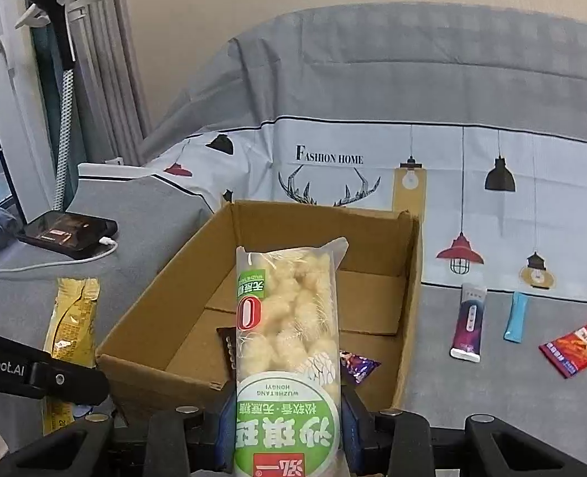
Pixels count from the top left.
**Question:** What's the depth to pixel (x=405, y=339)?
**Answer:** It's 0.34 metres away.

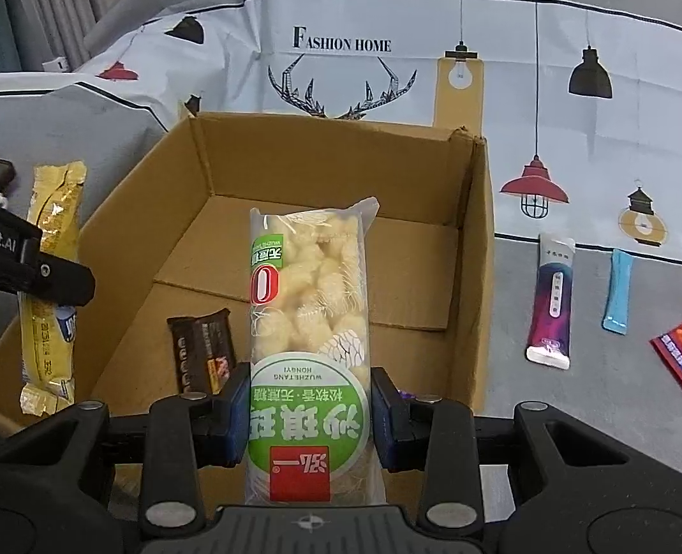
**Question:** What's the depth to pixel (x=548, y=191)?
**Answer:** It's 0.49 metres away.

